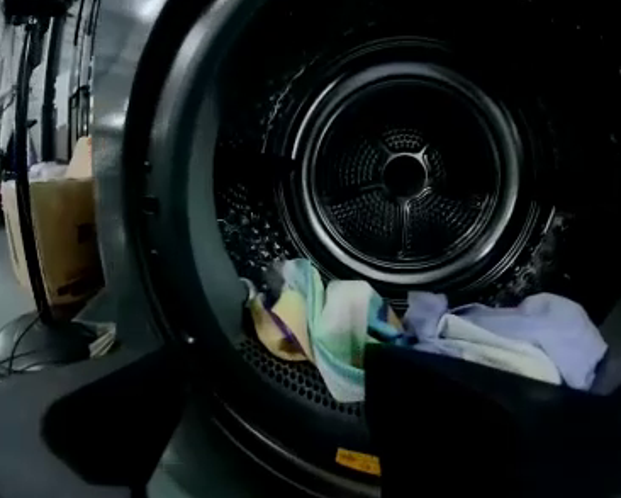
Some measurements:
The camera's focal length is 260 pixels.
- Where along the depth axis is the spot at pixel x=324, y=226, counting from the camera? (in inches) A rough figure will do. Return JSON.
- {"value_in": 24}
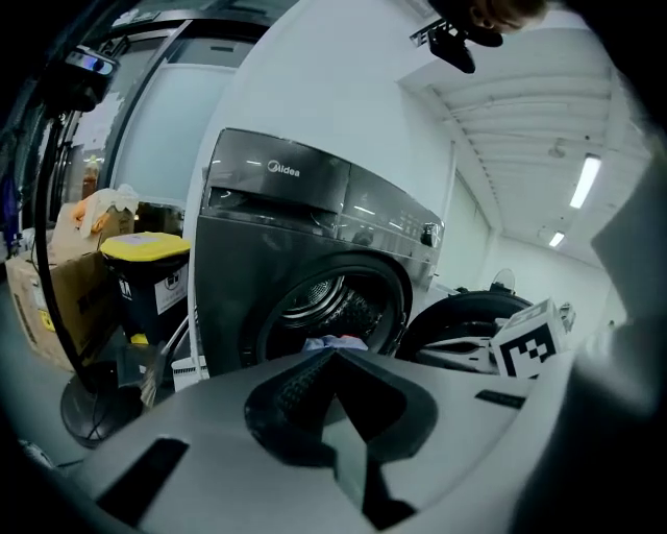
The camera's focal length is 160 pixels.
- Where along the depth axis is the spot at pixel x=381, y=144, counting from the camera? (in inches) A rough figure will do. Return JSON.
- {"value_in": 40}
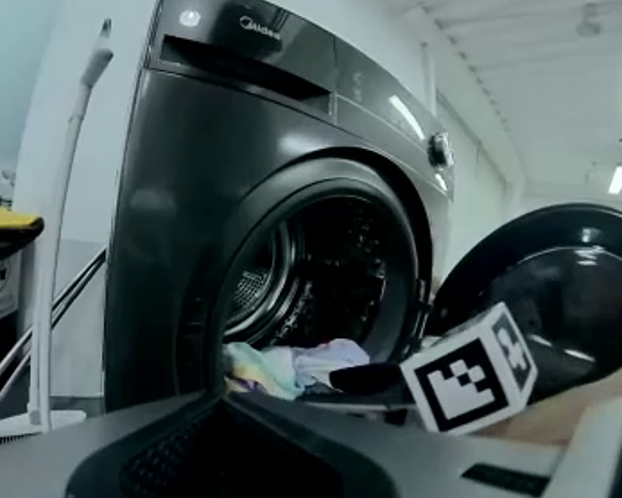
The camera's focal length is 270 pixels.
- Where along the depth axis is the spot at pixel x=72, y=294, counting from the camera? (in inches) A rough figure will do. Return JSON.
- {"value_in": 18}
